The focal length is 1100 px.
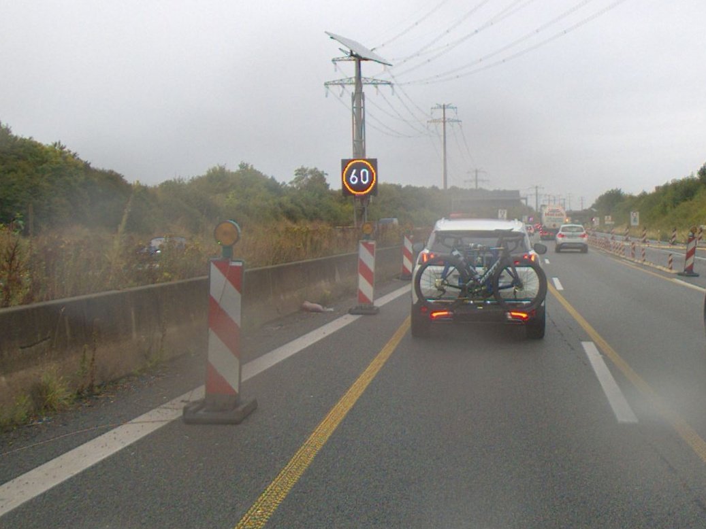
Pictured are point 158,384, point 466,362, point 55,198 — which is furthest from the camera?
point 55,198

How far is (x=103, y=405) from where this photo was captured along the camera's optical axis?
31.1 ft

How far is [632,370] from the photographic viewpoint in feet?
37.4

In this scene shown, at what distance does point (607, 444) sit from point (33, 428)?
4.17 m

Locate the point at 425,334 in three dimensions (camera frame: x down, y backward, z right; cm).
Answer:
(81, -1343, 88)

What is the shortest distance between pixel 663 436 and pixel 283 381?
13.5 ft

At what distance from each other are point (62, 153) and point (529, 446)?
7671cm

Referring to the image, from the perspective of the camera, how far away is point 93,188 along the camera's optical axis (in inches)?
3187

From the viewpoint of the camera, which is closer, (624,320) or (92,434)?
(92,434)

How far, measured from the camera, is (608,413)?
8.87 m

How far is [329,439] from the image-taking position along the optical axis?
7.91 m

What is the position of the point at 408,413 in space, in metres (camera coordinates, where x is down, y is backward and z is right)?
(1.15, -9.00, 0.46)

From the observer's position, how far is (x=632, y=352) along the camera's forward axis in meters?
13.1

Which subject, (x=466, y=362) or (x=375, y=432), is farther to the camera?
(x=466, y=362)

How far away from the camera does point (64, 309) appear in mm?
9752

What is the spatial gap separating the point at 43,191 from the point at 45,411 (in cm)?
6780

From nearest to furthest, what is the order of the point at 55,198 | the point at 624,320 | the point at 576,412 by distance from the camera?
the point at 576,412 < the point at 624,320 < the point at 55,198

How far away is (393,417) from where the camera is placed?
28.9 ft

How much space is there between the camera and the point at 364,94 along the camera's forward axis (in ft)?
114

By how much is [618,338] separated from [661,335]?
75 cm

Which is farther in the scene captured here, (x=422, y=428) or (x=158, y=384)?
(x=158, y=384)

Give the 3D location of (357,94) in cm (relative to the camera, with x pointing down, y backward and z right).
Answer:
(-516, -3487, 14)

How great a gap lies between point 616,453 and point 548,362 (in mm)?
4784
